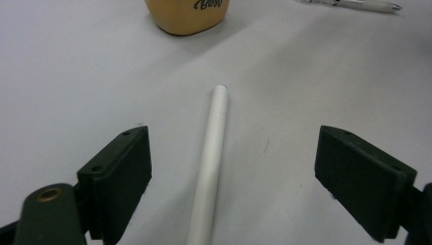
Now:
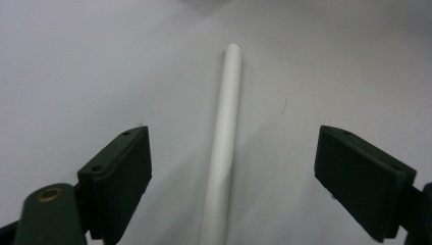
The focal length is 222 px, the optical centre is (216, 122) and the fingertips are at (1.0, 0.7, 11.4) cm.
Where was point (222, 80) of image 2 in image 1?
[209, 119]
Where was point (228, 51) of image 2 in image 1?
[216, 91]
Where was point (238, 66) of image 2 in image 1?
[225, 105]
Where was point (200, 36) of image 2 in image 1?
[190, 76]
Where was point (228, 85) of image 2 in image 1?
[214, 124]
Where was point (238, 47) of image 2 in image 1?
[225, 88]
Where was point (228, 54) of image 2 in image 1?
[215, 94]
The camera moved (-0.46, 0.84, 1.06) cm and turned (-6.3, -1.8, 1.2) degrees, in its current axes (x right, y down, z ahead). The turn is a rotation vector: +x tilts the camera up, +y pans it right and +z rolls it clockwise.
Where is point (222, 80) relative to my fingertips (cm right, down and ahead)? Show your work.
Match in image 1: (209, 119)
Lens distortion: small
With the camera's turn undone = (209, 119) rotated by (6.3, 1.8, -1.2) degrees = (216, 95)
Disparity in y = 95 − 80 = 15 px
Pixels from centre = 95 − 122 = -27 px
Depth = (focal length × move down − pixels from centre × move ahead) ÷ disparity = (222 × 0.84 − (-27) × 1.06) ÷ 15 = (186.48 − (-28.62)) ÷ 15 = 215.1 ÷ 15 = 14.3 cm
Right of the camera = (x − centre x) × depth ÷ focal length = (222 − 216) × 14.3 ÷ 222 = 0.4 cm
Down from the camera = (y − centre y) × depth ÷ focal length = (80 − 122) × 14.3 ÷ 222 = -2.7 cm
From the fingertips = (right, down, depth) − fingertips = (0.4, -2.7, 14.3) − (1.0, 0.7, 11.4) = (-0.6, -3.4, 2.9) cm
Between the fingers? no
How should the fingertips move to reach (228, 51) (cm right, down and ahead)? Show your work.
Match in image 1: (216, 91)
Lens distortion: small
With the camera's turn undone = (216, 91) rotated by (6.3, 1.8, -1.2) degrees = (222, 66)
Disparity in y = 66 − 51 = 15 px
Pixels from centre = 66 − 122 = -56 px
Depth = (focal length × move down − pixels from centre × move ahead) ÷ disparity = (222 × 0.84 − (-56) × 1.06) ÷ 15 = (186.48 − (-59.36)) ÷ 15 = 245.84 ÷ 15 = 16.4 cm
Right of the camera = (x − centre x) × depth ÷ focal length = (228 − 216) × 16.4 ÷ 222 = 0.9 cm
Down from the camera = (y − centre y) × depth ÷ focal length = (51 − 122) × 16.4 ÷ 222 = -5.2 cm
From the fingertips = (right, down, depth) − fingertips = (0.9, -5.2, 16.4) − (1.0, 0.7, 11.4) = (-0.1, -5.9, 5.0) cm
Between the fingers? no
